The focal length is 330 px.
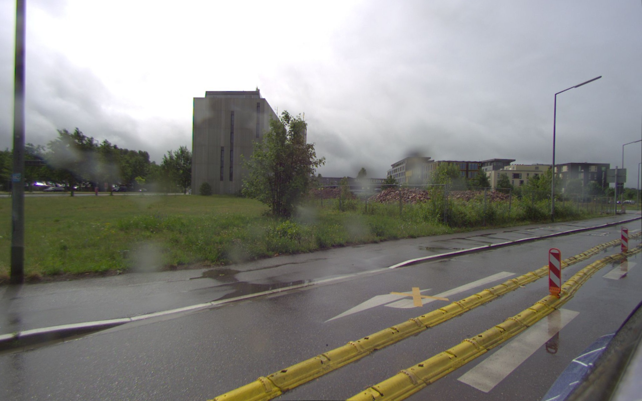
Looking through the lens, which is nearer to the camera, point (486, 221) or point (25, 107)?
point (25, 107)

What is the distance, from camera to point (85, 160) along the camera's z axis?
52.2 m

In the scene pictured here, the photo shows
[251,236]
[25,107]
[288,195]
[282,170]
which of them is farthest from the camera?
[282,170]

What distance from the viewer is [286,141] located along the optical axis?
59.0 ft

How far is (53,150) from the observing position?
5065cm

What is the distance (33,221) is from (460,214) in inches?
747

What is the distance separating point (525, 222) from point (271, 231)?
16463mm

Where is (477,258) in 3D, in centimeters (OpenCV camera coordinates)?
(414, 152, 852)

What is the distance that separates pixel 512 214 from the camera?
1895 cm

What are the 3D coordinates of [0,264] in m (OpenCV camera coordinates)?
(-5.36, 1.10, 5.63)

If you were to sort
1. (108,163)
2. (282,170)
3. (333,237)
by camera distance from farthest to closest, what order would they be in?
(108,163) → (282,170) → (333,237)

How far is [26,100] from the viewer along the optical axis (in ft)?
16.3

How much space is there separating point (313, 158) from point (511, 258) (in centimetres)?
1072

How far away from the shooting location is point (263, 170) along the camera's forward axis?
15.4 metres

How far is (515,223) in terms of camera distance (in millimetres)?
17855

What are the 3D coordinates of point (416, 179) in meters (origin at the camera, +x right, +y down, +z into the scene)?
(23.86, -4.01, 79.25)

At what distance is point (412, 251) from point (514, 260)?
2386 mm

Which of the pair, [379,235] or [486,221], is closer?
[379,235]

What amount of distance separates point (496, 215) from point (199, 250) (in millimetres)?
15489

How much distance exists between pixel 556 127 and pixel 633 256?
1530 cm

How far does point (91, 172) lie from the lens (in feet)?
178

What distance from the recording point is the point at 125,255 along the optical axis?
6789 millimetres

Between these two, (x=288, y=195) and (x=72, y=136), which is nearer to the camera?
(x=288, y=195)
